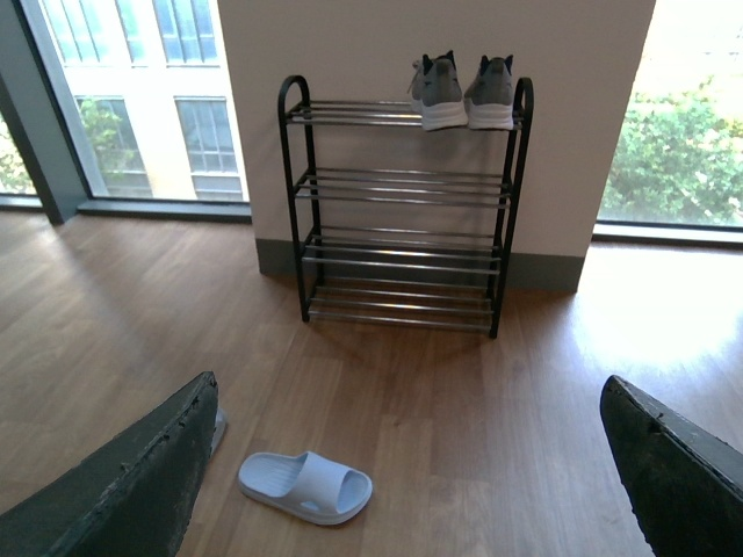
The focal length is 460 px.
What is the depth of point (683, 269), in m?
1.305
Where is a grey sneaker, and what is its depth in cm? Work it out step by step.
Position in the image: (489, 98)
Endpoints: (488, 59), (488, 128)
Apparent size = 128 - 59 = 69 px
Real size ~ 11.7 cm
Depth = focal length * real size / apparent size = 460 * 11.7 / 69 = 78.0 cm
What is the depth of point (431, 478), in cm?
76.8
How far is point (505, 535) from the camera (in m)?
0.688
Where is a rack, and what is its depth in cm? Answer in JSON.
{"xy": [424, 290], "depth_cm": 124.3}
